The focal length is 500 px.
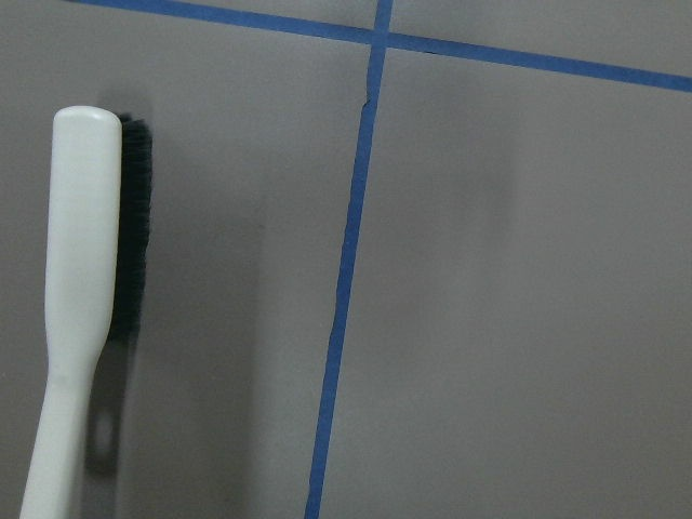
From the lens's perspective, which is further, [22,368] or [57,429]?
[22,368]

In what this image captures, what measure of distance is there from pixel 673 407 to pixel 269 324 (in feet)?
0.96

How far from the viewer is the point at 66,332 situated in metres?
0.30

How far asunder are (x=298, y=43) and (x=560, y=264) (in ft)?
0.78

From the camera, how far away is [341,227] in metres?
0.35

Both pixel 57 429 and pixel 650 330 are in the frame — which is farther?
pixel 650 330

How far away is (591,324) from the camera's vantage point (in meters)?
0.35

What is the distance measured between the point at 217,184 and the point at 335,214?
0.08 metres

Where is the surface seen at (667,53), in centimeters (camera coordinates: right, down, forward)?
(22.4, -14.3, 34.7)

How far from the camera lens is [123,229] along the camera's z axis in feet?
1.13

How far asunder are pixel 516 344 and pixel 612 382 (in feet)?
0.24

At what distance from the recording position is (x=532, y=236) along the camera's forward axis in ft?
1.15

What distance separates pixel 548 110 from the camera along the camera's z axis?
0.35 m

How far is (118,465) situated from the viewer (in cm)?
35.0

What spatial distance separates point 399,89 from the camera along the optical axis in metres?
0.34

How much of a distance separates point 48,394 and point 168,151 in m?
0.17

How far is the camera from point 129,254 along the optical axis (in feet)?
1.14

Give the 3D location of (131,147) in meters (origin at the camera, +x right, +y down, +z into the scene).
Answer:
(-0.148, -0.076, 0.343)

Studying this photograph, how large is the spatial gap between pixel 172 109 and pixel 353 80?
0.12 metres

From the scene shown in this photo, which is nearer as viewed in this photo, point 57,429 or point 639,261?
point 57,429

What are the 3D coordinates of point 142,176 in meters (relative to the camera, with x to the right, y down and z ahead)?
(-0.141, -0.056, 0.344)
